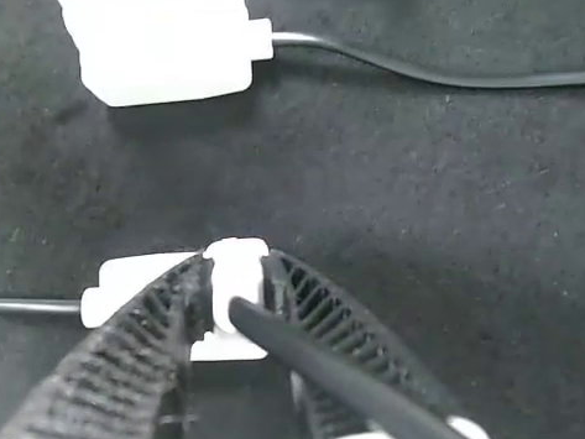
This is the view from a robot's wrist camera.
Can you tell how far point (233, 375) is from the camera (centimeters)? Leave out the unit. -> 17.2
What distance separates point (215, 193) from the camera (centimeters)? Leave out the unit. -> 17.6
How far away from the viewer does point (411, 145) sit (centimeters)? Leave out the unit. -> 17.5
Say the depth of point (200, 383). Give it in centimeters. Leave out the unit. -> 17.2
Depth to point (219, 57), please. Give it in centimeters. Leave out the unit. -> 16.1
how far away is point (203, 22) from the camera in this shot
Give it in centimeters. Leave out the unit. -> 16.0
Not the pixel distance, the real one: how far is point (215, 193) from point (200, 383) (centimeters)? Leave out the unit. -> 5.8
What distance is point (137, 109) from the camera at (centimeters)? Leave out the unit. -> 17.9
